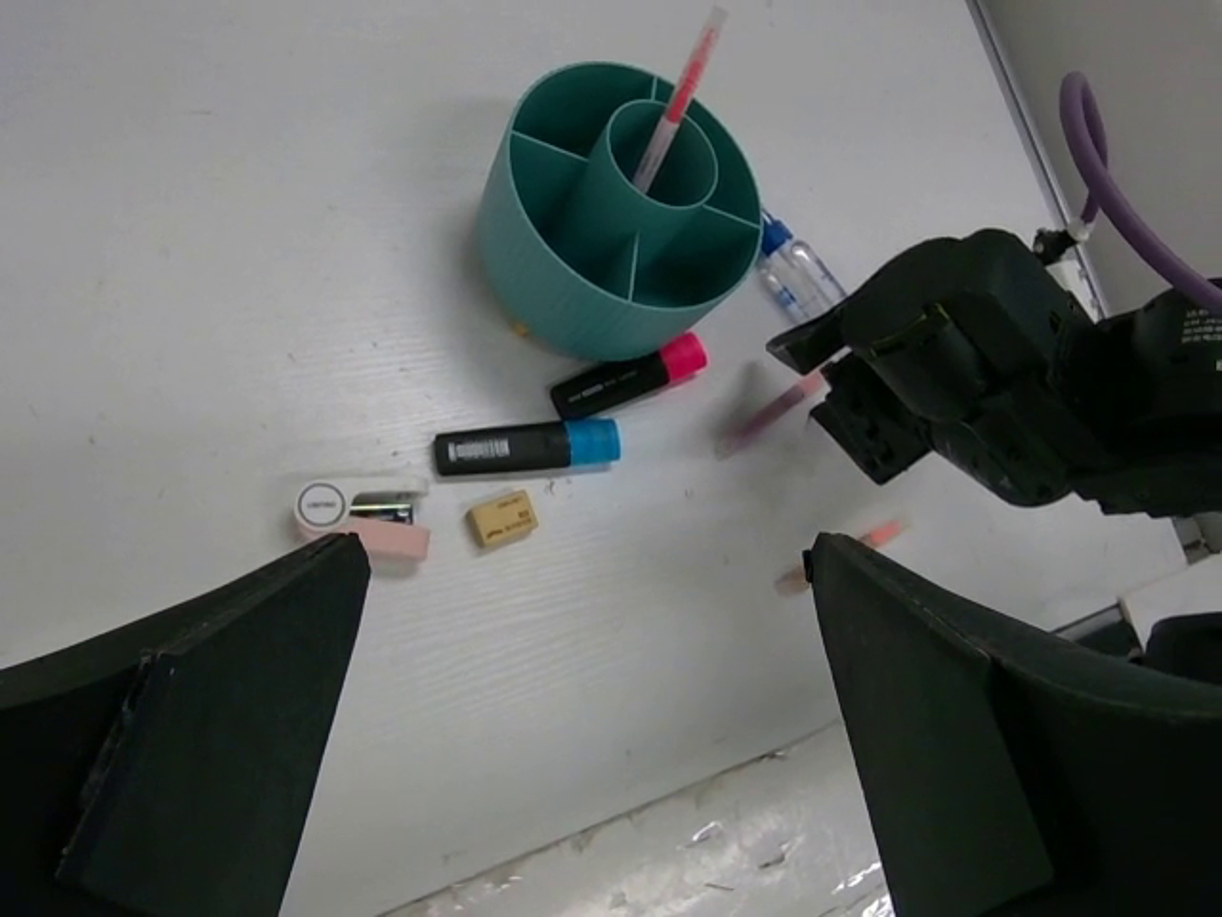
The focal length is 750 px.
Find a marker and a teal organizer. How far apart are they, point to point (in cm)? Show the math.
Marker: at (537, 447), depth ~ 41.3 cm
Teal organizer: at (600, 266), depth ~ 40.6 cm
Difference across the image ~ 10.4 cm
Depth difference = 41.3 - 40.6 = 0.7 cm
Total distance = sqrt(difference across the image**2 + depth difference**2) = sqrt(10.4**2 + 0.7**2) = 10.4 cm
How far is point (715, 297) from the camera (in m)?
0.414
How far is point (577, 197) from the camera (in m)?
0.389
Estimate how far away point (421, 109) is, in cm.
45.8
